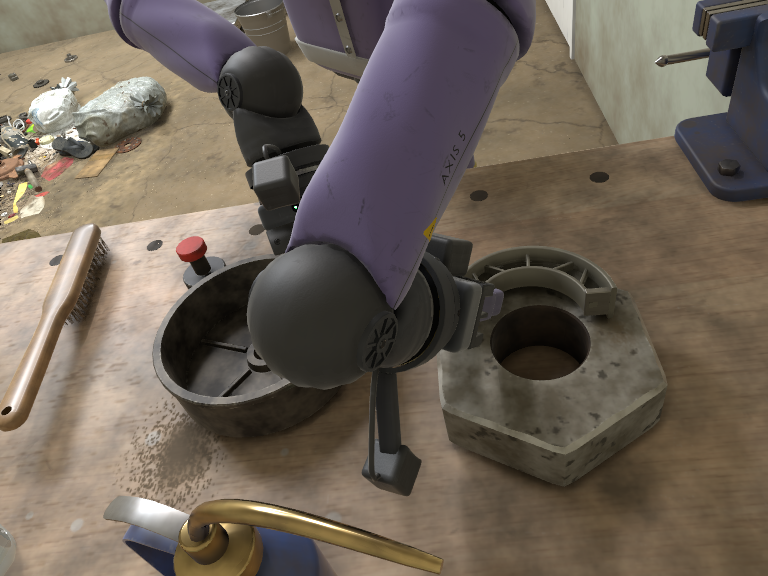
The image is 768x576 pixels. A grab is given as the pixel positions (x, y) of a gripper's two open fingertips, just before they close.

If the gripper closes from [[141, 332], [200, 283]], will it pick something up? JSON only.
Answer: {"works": false, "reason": "finger_hits_object"}

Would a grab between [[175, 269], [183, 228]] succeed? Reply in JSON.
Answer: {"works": false, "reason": "misses"}

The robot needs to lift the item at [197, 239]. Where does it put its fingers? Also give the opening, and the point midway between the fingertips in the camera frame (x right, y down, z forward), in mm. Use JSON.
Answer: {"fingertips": [[179, 280], [225, 257]], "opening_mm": 49, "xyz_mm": [-180, -19, 587]}

